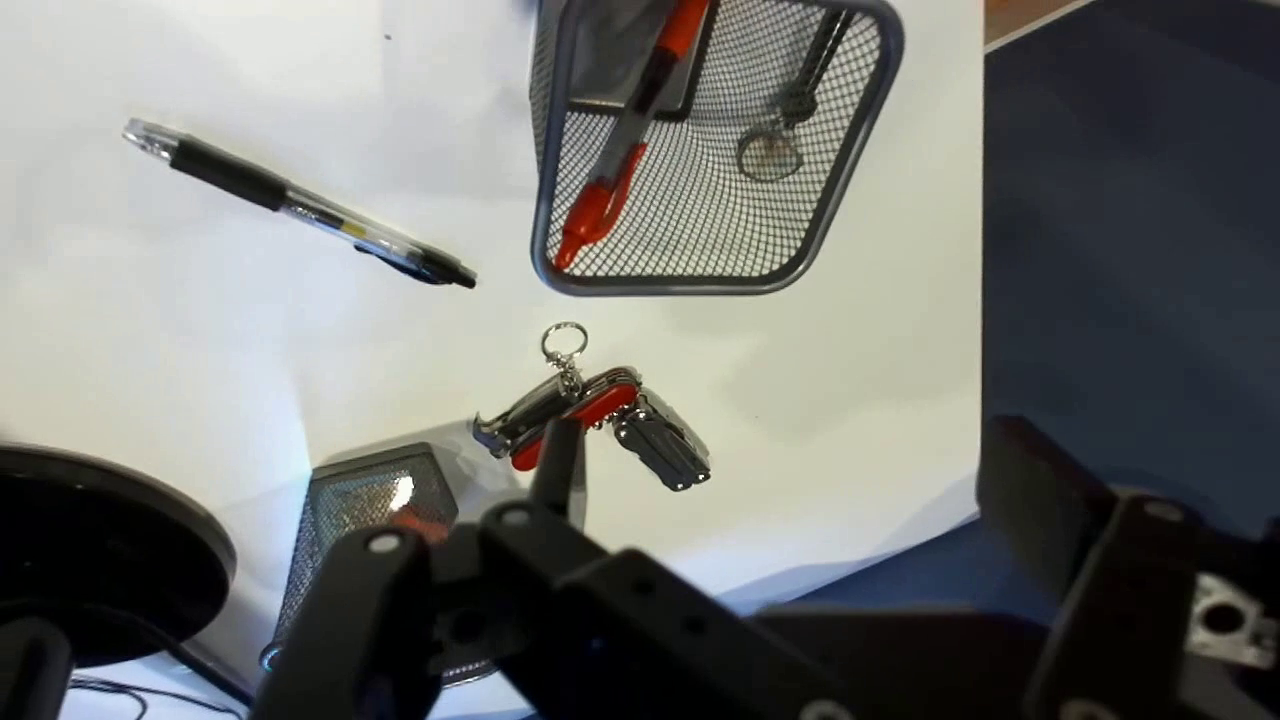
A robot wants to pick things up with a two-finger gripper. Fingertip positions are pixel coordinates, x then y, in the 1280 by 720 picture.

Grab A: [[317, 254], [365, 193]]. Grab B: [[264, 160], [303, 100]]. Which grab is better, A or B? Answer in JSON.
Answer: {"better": "A", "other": "misses"}

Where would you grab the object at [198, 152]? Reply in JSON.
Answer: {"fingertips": [[311, 242], [345, 189]]}

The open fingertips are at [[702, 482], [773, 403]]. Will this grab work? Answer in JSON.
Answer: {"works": false, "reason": "misses"}

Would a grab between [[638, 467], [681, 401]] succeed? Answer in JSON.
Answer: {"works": true}

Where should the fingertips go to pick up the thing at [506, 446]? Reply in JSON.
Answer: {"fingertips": [[600, 441], [650, 361]]}

